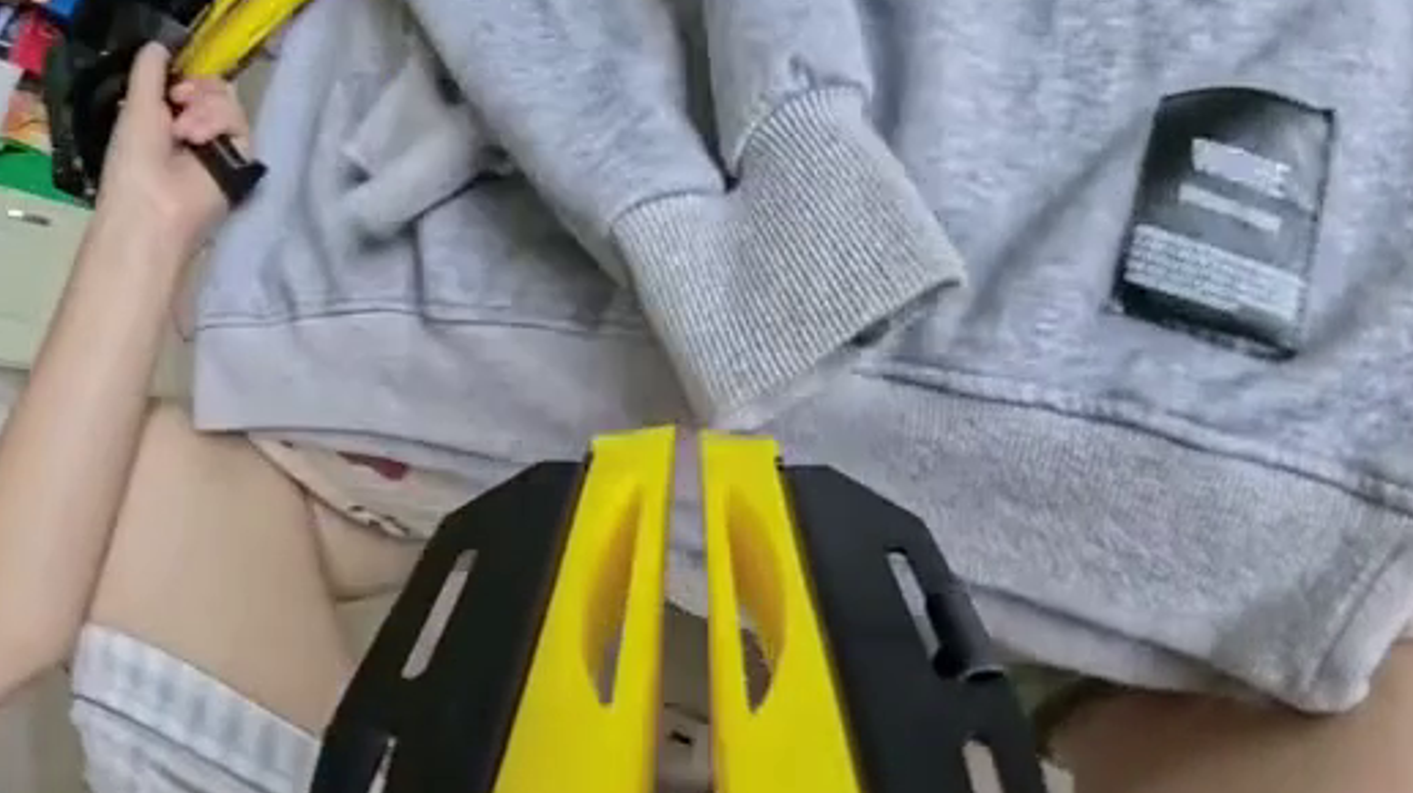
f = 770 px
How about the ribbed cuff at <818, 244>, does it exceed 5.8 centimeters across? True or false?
True.
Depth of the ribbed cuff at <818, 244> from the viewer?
~9.5 inches.
